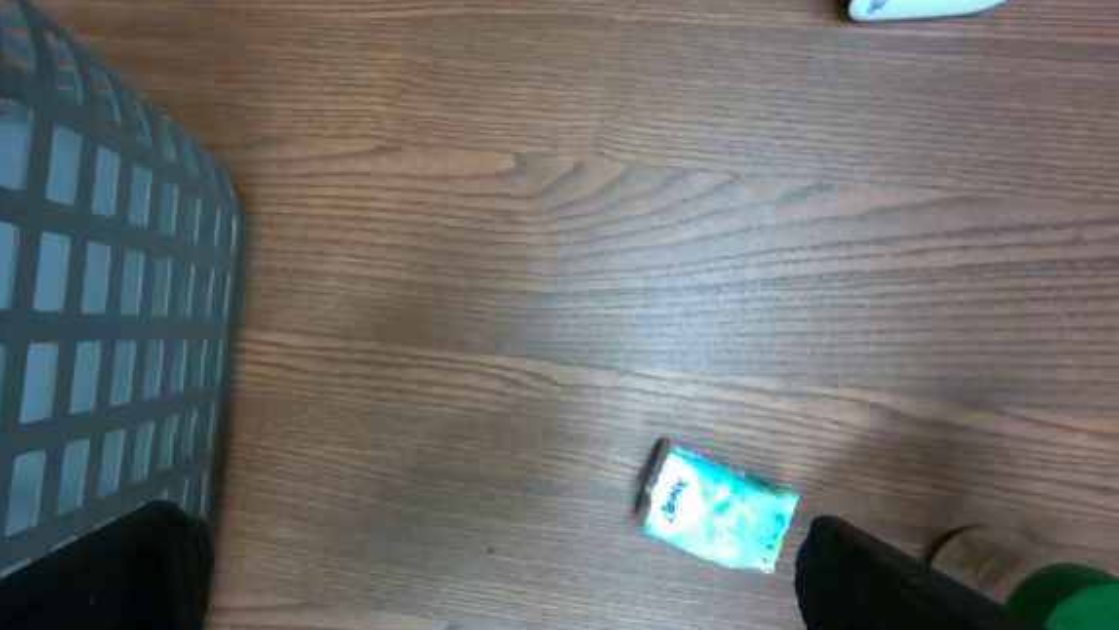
Sliding the camera sideways to centre the green lid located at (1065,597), which way should it move, left or right?
right
Pulling the green lid to centre it in the picture: is the leading edge its left or right side?
left
